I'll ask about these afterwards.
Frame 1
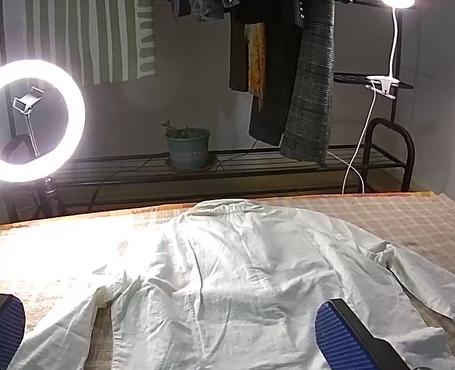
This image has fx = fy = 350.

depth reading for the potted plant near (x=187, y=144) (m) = 1.11
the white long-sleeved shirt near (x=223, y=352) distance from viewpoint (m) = 0.39
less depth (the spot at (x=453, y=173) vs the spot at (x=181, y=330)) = spot at (x=181, y=330)
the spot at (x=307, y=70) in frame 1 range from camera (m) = 0.93
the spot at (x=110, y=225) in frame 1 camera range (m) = 0.68
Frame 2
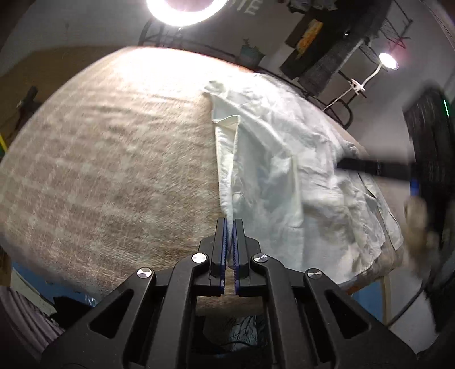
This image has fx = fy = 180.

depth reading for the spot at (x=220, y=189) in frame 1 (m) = 1.12
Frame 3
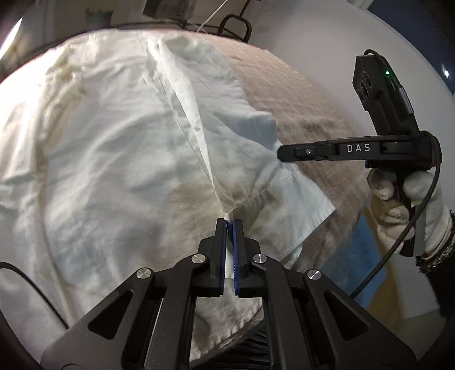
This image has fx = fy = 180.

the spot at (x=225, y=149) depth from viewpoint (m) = 0.16
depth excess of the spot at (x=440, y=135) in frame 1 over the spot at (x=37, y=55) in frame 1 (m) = 0.51
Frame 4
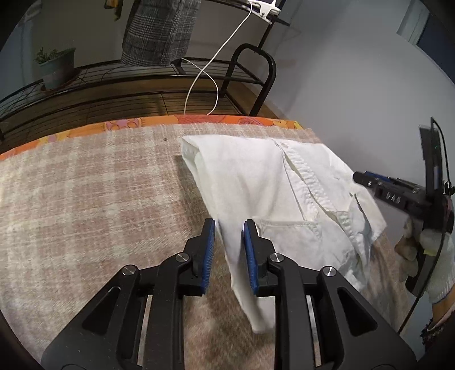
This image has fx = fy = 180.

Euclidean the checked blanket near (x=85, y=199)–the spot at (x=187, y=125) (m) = 0.16
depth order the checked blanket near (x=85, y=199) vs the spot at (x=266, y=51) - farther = spot at (x=266, y=51)
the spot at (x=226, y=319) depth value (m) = 0.11
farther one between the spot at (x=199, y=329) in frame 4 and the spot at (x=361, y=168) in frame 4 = spot at (x=361, y=168) in frame 4
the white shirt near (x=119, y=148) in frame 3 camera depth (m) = 0.13
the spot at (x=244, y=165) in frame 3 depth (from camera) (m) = 0.16
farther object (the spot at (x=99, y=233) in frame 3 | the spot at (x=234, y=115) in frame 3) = spot at (x=234, y=115) in frame 3
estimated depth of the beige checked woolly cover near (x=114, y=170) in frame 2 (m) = 0.17
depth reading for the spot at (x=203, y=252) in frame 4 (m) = 0.08
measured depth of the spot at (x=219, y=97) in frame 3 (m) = 0.21
